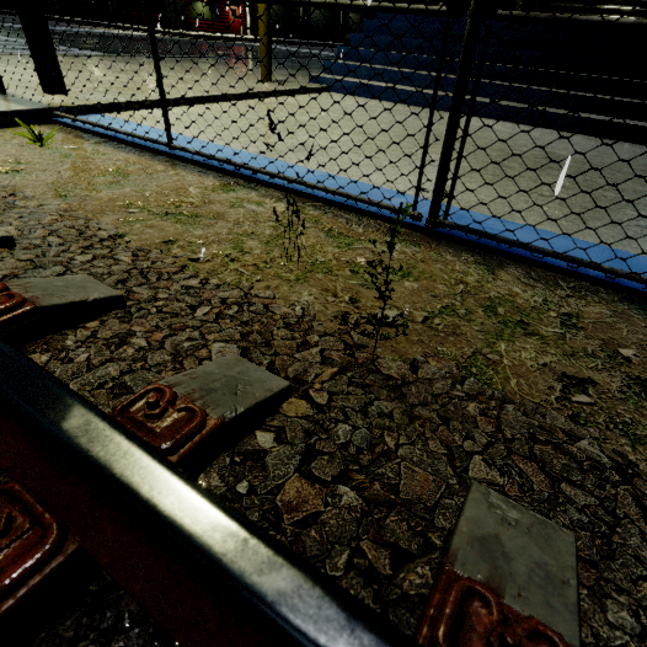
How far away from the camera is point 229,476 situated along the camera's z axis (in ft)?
3.06

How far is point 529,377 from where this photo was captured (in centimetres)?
139

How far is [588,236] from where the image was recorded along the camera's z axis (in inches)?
92.8

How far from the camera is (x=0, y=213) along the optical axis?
7.10 ft

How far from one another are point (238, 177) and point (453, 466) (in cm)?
267

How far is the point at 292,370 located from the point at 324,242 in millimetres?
1101

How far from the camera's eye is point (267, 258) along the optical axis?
6.60 feet

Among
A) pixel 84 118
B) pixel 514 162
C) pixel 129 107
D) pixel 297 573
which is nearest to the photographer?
pixel 297 573

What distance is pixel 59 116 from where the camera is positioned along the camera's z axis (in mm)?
3967

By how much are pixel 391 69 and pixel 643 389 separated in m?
7.51

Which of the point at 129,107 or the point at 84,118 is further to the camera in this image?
the point at 129,107

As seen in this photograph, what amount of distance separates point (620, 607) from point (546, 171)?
12.6 ft

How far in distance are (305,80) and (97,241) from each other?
7341 mm

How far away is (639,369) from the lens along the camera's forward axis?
1441 mm

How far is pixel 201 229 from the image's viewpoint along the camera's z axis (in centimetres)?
225

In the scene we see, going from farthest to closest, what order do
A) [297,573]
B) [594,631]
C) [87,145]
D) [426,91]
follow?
[426,91] → [87,145] → [594,631] → [297,573]

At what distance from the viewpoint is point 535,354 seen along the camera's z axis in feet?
4.89

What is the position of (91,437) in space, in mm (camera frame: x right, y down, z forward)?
(-370, 182, 673)

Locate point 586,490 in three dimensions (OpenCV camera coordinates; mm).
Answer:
(694, 437, 1005)

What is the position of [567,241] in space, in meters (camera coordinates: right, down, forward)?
(1.49, -0.50, 2.28)

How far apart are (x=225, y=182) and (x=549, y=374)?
2.49 m

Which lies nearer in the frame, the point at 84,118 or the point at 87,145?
the point at 87,145

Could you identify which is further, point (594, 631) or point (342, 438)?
point (342, 438)
